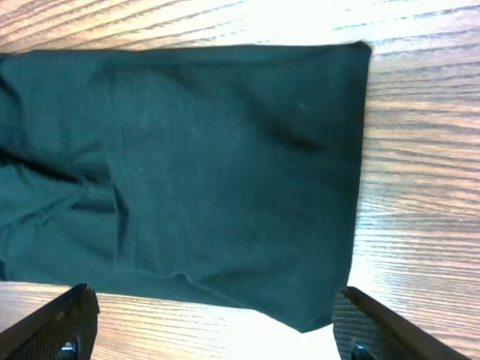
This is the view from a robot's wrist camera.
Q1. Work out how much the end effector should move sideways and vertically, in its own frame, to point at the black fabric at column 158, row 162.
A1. left 42 mm, then down 21 mm

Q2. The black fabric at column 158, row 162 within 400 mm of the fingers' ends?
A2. yes

